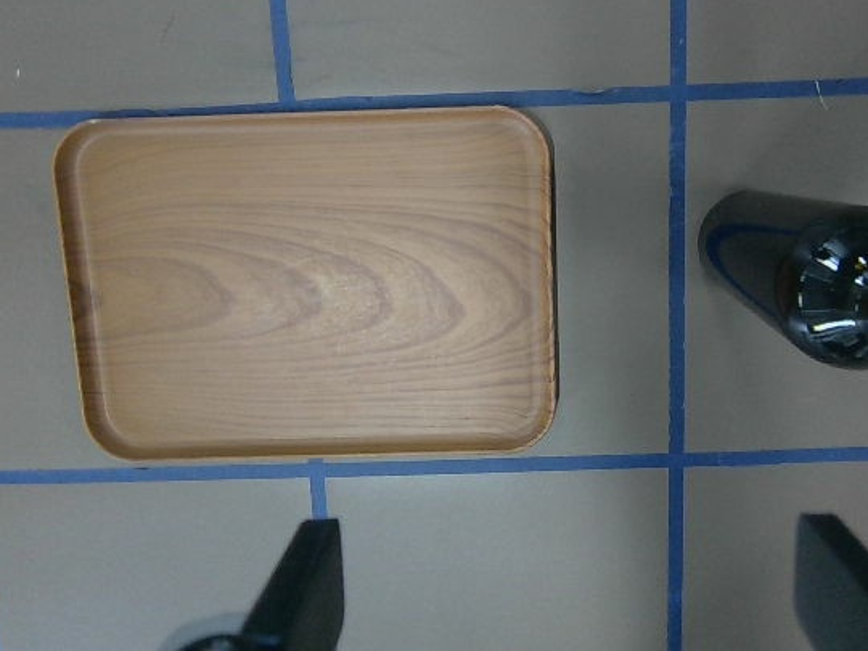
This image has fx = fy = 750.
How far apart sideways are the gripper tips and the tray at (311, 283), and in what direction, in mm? left: 142 mm
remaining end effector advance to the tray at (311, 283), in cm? 32.6 cm
